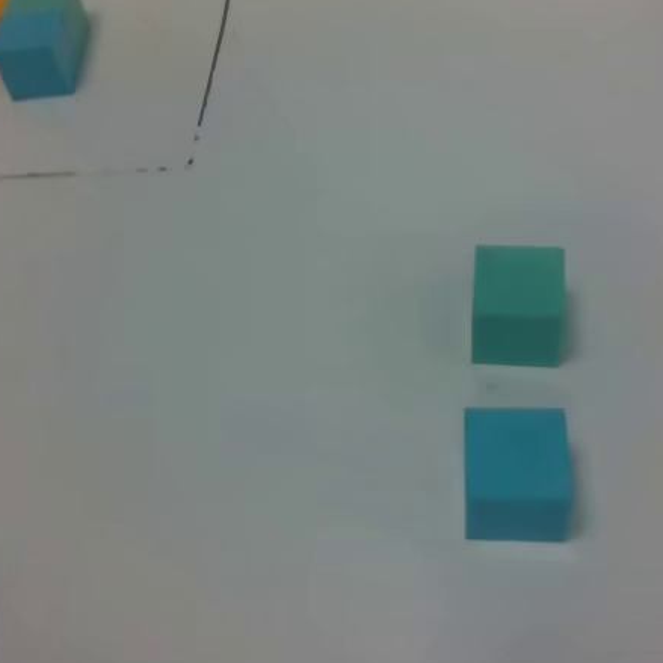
the teal-green cube at pixel (520, 280) sideways distance from gripper (inches; use signs: + is right)	+3.8
the sky-blue block at pixel (517, 449) sideways distance from gripper (inches; positive means right)	+3.2
the sky-blue block at pixel (517, 449) camera depth (inches)	14.1
